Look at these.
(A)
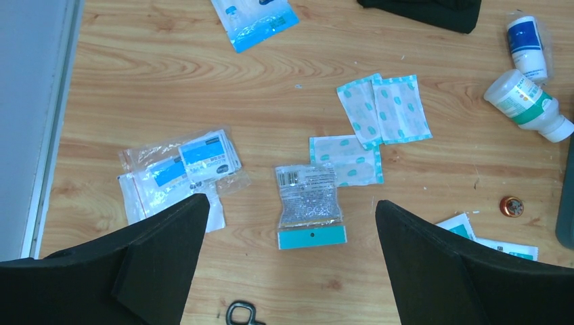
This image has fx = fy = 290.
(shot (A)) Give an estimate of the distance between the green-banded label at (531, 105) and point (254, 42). 34.3 cm.
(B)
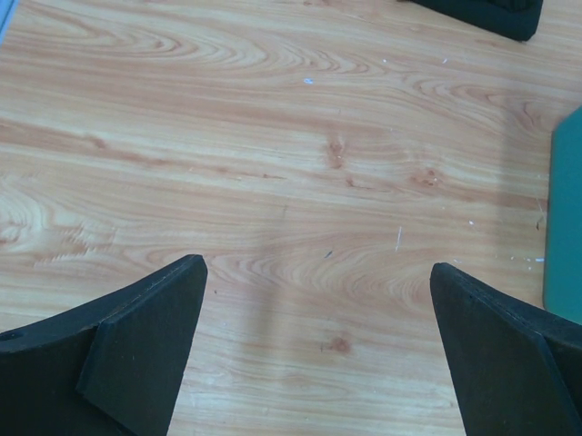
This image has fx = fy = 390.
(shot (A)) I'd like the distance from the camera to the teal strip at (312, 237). 34.1 cm.
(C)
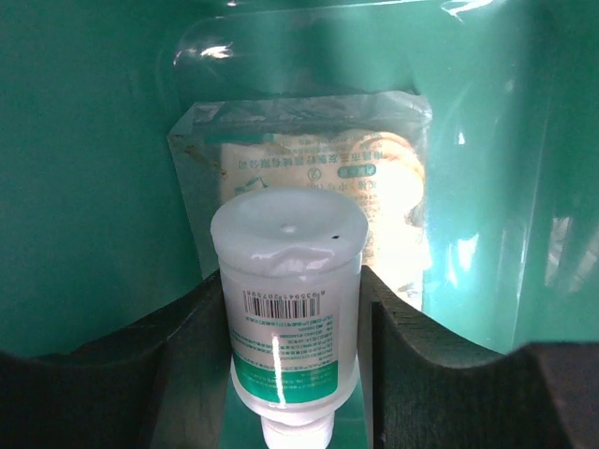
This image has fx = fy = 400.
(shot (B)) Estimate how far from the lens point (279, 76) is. 38.3 cm.
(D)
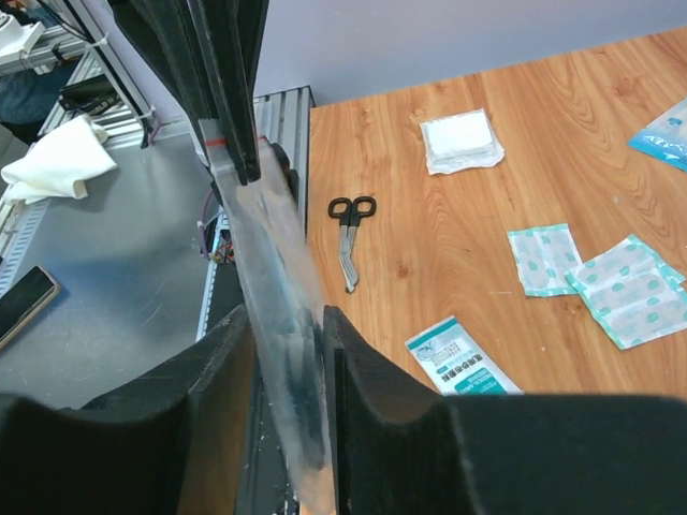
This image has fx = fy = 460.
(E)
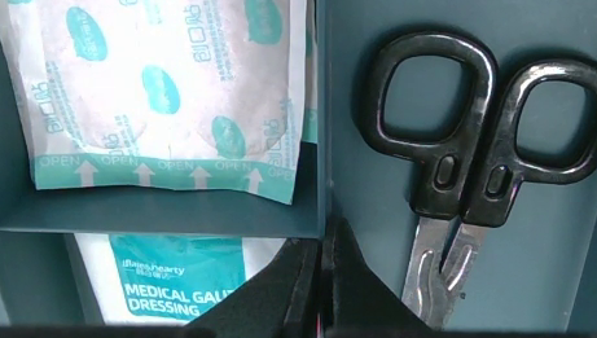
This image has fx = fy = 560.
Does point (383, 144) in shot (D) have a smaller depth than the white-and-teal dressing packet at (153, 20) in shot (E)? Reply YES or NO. NO.
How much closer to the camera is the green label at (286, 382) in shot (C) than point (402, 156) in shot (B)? 24.7 cm.
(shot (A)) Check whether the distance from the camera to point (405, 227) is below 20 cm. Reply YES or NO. YES.
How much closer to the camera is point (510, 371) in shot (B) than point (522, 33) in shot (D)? 63.2 cm.
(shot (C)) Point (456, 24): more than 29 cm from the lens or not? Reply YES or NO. NO.
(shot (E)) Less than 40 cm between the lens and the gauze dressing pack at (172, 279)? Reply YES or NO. YES.
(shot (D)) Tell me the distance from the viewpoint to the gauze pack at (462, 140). 62.2 cm.
